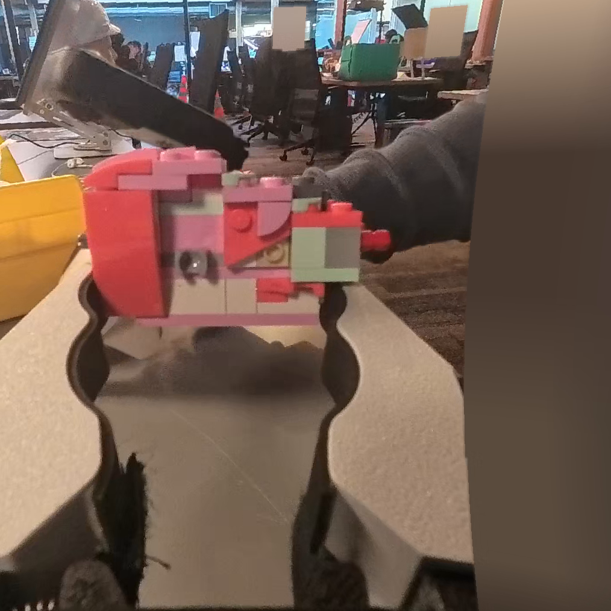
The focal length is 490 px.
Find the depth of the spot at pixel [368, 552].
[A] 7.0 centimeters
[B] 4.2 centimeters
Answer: A
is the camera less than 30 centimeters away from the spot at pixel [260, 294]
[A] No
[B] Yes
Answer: B
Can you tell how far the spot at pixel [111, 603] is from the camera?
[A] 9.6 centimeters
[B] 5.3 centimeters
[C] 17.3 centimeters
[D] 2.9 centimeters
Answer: B
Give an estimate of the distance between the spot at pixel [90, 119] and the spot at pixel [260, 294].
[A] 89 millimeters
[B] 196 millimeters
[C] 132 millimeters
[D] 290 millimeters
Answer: B
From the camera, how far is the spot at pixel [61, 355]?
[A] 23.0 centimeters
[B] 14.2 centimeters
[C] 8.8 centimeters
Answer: C
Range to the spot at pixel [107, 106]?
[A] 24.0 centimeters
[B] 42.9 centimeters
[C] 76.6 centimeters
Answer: A
